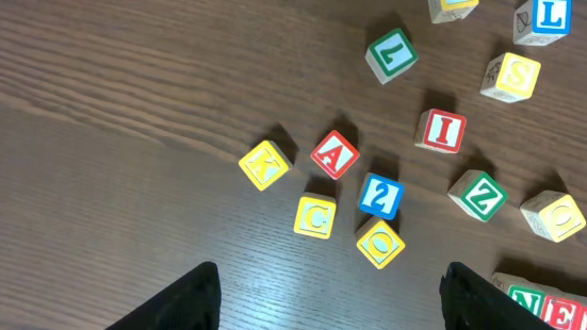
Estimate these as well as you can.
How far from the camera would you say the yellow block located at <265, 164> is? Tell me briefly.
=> Around 0.276 m.
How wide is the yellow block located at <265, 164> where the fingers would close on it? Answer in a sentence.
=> It's about 0.033 m across.
